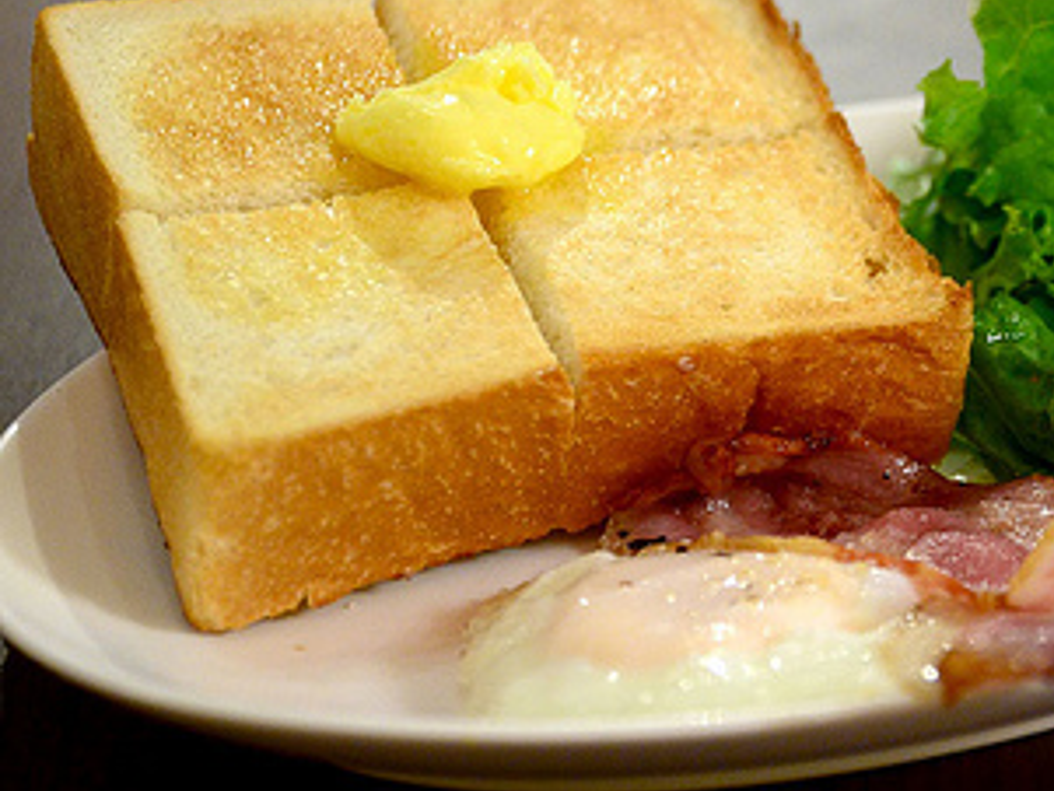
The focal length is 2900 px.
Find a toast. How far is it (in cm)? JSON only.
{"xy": [463, 306], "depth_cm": 42.9}
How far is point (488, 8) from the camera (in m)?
0.50
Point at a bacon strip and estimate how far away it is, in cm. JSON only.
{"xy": [985, 551], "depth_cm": 41.2}
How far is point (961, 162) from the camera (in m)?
0.49
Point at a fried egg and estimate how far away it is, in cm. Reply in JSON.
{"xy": [698, 638], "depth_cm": 37.9}
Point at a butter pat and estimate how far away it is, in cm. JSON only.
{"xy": [470, 124], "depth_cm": 44.3}
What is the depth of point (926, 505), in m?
0.43
